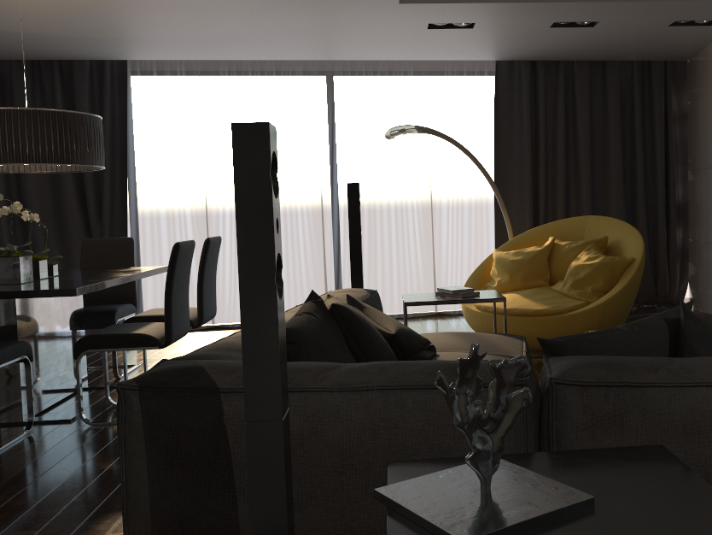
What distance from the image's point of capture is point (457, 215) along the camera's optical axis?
7.59m

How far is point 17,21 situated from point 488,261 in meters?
3.90

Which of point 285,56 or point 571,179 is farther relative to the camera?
point 571,179

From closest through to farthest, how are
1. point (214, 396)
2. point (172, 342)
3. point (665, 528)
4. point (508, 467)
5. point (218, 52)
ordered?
point (665, 528) < point (508, 467) < point (214, 396) < point (172, 342) < point (218, 52)

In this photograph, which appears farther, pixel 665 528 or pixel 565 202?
pixel 565 202

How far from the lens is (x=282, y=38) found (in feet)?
20.0

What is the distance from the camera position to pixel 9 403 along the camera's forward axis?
4390 millimetres

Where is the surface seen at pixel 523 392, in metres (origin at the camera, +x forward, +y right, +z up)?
(1.38, 0.31, -0.23)

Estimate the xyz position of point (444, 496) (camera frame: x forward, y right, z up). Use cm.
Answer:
(134, 16, -41)

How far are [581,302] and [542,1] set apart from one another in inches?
83.1

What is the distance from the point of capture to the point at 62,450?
3841mm

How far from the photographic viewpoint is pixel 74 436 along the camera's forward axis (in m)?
4.08

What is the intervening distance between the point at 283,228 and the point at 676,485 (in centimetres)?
637

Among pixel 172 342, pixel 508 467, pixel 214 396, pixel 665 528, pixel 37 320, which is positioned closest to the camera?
pixel 665 528

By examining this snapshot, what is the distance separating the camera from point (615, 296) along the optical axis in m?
4.96

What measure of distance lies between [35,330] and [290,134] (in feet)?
11.6

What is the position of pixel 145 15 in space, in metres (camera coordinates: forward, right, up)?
(5.40, -1.44, 1.75)

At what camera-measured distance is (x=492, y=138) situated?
7522 mm

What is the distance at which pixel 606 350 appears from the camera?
2012mm

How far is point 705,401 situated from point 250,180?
1140mm

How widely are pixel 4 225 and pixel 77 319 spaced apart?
96.2 inches

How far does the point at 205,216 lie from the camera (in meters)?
7.47

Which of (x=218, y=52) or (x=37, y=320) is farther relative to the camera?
(x=218, y=52)
